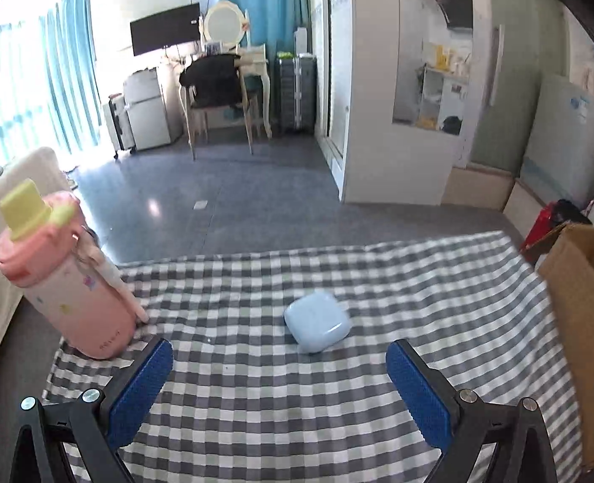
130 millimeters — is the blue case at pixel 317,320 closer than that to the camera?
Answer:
no
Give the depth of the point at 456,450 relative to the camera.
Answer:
40 millimeters
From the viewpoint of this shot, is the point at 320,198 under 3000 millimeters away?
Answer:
yes
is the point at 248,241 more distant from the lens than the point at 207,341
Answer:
yes
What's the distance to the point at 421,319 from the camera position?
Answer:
218 millimeters
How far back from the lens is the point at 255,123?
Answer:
2194 millimeters
